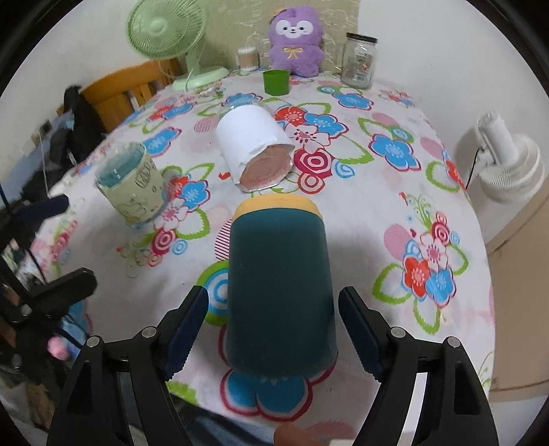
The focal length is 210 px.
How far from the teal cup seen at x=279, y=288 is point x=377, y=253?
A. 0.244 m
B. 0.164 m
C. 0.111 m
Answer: C.
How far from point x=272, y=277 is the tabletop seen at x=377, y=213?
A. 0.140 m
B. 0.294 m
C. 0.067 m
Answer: A.
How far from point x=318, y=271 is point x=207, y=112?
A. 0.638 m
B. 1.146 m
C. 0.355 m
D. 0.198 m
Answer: C.
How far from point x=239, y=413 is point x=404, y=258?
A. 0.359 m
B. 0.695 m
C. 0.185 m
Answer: C.
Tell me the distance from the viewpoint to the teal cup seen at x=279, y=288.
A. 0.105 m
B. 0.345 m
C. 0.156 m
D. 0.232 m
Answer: A.
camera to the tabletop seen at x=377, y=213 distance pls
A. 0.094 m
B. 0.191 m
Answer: B.
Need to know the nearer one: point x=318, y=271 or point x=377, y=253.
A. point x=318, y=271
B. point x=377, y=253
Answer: A.
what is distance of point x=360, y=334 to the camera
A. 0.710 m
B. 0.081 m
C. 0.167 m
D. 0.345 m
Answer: B.
